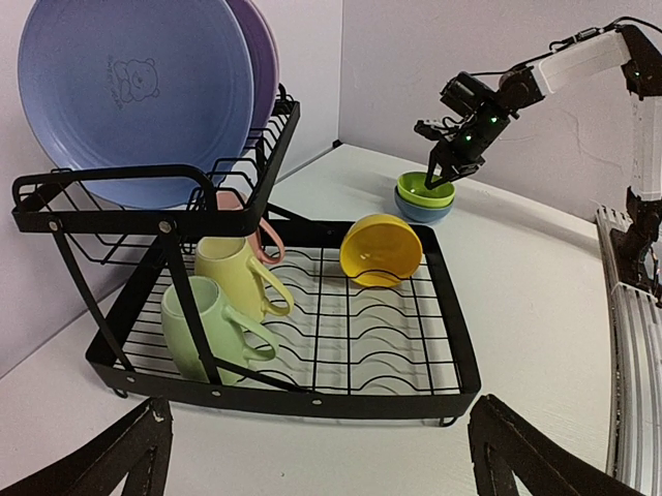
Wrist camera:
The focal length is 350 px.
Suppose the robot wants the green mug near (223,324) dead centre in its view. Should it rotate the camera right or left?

Left

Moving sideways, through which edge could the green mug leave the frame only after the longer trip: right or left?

Right

